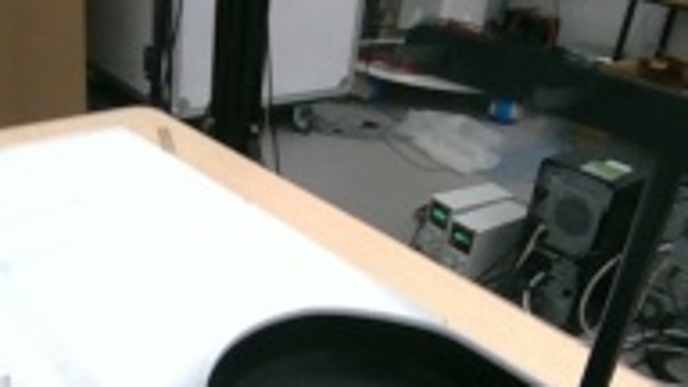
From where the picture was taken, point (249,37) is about 1.546 meters away.
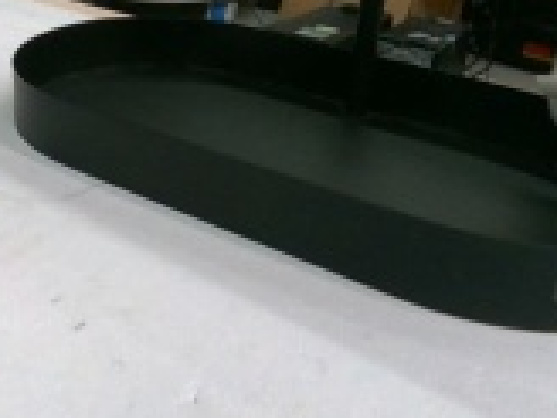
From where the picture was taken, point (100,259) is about 0.248 meters away.
